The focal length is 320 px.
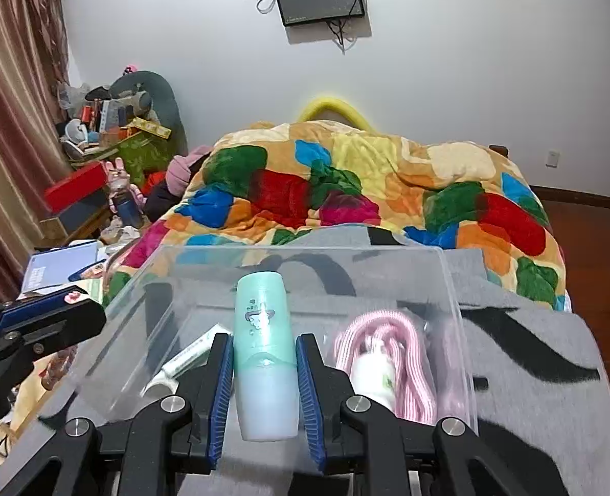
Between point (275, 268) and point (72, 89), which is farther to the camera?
point (72, 89)

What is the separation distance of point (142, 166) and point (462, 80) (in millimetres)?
1741

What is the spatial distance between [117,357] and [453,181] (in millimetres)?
722

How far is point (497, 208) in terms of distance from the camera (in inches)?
21.68

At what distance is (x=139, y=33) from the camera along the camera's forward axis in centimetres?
137.2

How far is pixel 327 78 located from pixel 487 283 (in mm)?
1440

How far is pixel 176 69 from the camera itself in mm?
1519

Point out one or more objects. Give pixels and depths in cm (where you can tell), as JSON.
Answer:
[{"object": "white tube", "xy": [190, 354], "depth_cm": 24.4}, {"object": "coiled pink cable", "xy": [395, 362]}, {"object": "mint-green bottle", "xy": [265, 337], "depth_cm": 11.4}, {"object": "grey blanket", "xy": [523, 388]}, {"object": "clear plastic bin", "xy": [404, 281]}]

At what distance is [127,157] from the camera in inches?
55.32

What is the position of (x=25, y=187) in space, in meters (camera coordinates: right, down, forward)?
(-1.511, -0.370, 1.205)

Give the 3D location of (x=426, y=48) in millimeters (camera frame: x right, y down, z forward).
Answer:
(631, -970, 1245)

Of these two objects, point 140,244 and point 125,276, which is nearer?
point 125,276

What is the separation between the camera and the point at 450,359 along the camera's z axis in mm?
172

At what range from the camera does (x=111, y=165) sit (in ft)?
3.411

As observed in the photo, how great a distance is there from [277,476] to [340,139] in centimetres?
77.9

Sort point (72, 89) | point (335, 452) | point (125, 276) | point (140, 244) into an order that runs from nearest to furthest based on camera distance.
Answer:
point (335, 452)
point (125, 276)
point (140, 244)
point (72, 89)

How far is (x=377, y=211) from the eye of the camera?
705 mm

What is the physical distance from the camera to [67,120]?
1.507 meters
